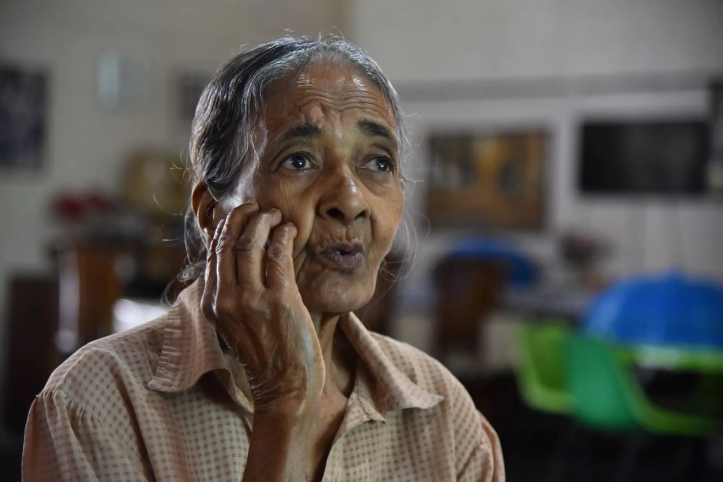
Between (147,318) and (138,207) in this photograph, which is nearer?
(147,318)

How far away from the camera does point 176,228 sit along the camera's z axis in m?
6.38

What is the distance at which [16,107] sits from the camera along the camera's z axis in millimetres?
6047

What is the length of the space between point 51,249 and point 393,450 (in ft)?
8.29

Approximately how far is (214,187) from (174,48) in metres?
6.22

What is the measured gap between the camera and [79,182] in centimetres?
645

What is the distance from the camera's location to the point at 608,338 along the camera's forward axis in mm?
4062

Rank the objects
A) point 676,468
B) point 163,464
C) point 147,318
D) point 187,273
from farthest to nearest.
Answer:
point 676,468 > point 147,318 > point 187,273 > point 163,464

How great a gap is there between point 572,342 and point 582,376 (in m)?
0.16

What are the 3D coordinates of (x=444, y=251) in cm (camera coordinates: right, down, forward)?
(77, 9, 845)

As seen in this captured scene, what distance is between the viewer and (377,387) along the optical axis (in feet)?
4.27

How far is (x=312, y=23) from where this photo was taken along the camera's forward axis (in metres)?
8.50

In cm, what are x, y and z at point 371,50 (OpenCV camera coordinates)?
(10, -186, 888)

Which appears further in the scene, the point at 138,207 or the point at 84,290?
the point at 138,207

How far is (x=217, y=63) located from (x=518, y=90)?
2.74 m

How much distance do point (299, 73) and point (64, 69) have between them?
5587 mm

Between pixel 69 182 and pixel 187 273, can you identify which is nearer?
pixel 187 273

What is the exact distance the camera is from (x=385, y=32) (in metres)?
8.84

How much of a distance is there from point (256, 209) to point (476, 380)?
506 cm

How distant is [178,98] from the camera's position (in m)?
7.19

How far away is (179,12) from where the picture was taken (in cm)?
722

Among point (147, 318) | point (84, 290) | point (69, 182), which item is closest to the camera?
point (84, 290)

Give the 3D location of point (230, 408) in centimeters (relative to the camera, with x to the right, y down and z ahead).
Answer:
(-17, 22, 117)
